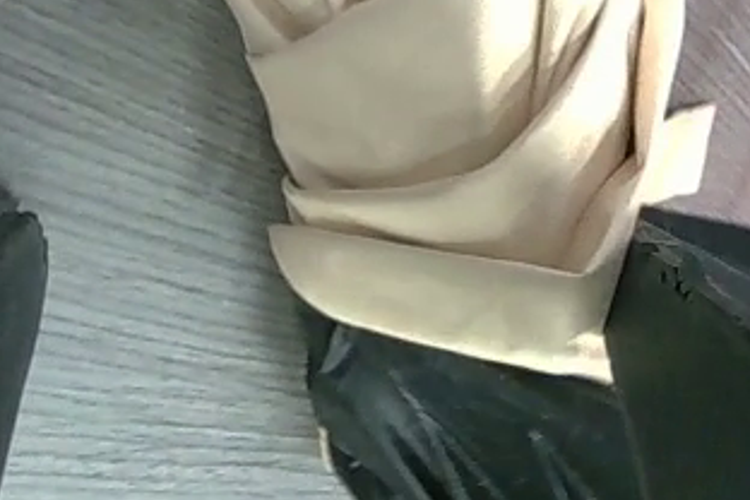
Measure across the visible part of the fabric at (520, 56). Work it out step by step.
Real size ≈ 6.9 cm
Edge pixels: (260, 90), (679, 36)
Size in pixels = √((679 - 260)² + (90 - 36)²) = 422 px
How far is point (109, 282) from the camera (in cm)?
16.9
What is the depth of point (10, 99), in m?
0.143
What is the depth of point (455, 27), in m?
0.135
